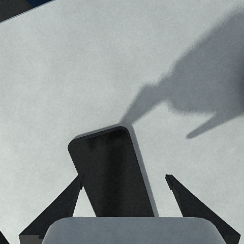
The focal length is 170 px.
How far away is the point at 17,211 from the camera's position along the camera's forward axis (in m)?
0.23

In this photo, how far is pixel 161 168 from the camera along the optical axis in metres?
0.21

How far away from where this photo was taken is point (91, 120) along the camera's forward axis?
0.640ft

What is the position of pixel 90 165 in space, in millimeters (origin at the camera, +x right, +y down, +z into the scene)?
(-38, 54, 203)

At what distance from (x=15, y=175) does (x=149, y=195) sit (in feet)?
0.58

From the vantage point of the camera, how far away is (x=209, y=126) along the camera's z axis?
7.90 inches

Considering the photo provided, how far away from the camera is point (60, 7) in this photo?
16.3 cm

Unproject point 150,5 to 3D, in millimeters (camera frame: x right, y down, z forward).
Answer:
(28, -115, 164)

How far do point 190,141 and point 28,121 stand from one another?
19.6cm

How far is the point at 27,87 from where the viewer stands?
183mm

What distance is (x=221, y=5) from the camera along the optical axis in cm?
16.6

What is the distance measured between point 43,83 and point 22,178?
0.420 ft

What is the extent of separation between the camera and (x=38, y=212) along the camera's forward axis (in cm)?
23.0

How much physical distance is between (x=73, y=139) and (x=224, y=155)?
0.19 meters

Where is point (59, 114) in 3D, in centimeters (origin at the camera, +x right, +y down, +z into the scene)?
(-7.3, -0.8, 19.3)

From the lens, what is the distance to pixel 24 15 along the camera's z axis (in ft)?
0.54

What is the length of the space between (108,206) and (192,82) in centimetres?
18.6
